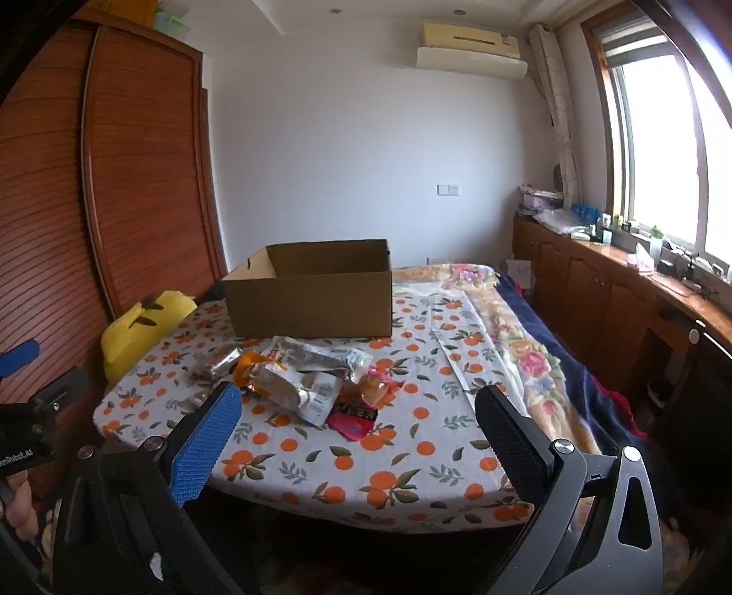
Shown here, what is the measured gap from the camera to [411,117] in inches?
70.23

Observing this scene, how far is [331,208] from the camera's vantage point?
2.141m

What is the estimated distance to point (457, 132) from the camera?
5.898 feet

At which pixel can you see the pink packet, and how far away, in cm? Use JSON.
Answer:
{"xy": [351, 419], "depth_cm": 32.7}

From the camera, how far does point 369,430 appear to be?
0.308 metres

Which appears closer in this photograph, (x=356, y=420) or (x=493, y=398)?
(x=493, y=398)

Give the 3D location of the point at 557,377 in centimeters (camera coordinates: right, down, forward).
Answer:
(59.5, 22.4, 66.9)

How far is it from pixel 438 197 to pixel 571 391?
1796 millimetres

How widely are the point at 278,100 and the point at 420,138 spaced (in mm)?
1170

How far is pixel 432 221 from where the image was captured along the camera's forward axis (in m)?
2.129

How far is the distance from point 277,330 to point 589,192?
7.061 ft

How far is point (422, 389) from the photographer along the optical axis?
37.1 cm

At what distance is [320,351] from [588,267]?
4.932ft

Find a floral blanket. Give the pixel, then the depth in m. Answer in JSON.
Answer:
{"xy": [526, 348], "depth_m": 0.816}

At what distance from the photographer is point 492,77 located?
5.031 ft

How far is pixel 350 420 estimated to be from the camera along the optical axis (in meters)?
0.325

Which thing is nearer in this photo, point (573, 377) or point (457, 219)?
point (573, 377)

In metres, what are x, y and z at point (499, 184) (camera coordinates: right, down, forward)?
(1.144, -0.963, 1.935)
